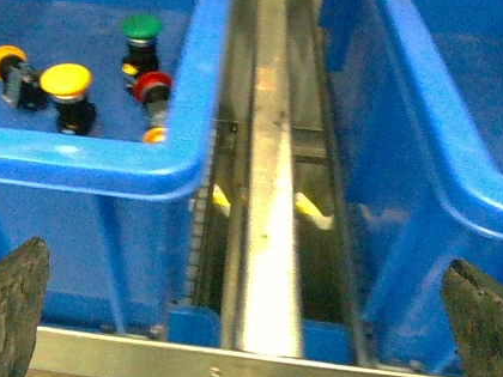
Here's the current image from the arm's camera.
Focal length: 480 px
Along the tool axis, the rail near column 271, row 163 sits beyond the tool tip by 25.3 cm.
The gripper's remaining advance to be level with the green button near column 140, row 30 is 41.4 cm.
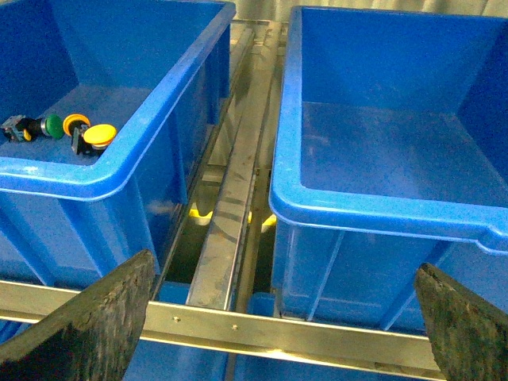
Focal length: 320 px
Along the tool axis, the crossbar near column 262, row 333 sits beyond the tool tip by 10.4 cm.
The gripper's remaining advance to be level with the metal frame rail near column 229, row 206 is 24.2 cm.
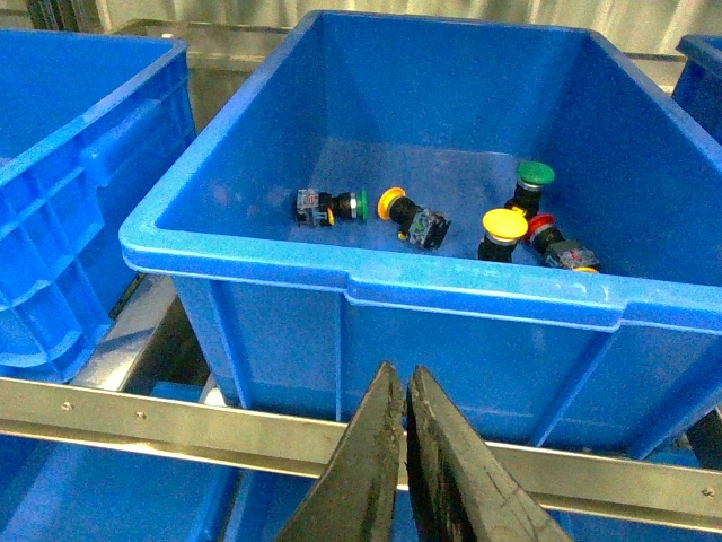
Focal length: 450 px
Along the tool axis, the silver bar near column 135, row 412 sits beyond the tool tip by 14.3 cm.
